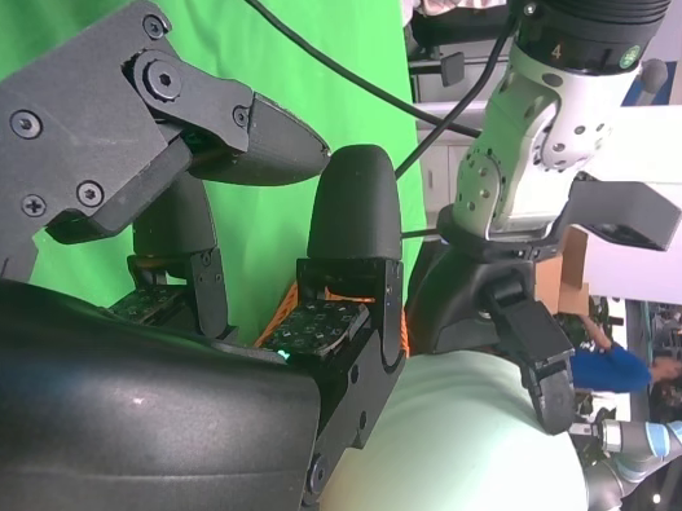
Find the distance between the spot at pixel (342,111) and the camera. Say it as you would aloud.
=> Five hundred forty millimetres.
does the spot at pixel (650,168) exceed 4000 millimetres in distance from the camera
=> No.
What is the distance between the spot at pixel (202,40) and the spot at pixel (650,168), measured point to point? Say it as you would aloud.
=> Two thousand three hundred sixty-eight millimetres.
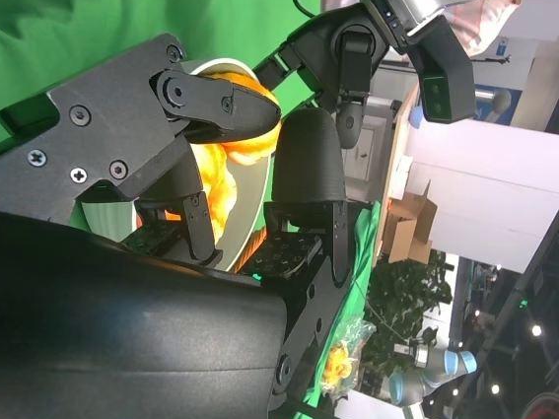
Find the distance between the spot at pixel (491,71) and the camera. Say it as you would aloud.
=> Four thousand sixty-three millimetres.
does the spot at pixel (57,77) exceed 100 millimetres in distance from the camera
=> Yes.
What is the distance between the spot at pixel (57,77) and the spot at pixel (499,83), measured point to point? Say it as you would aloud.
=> Four thousand eight hundred twenty-four millimetres.
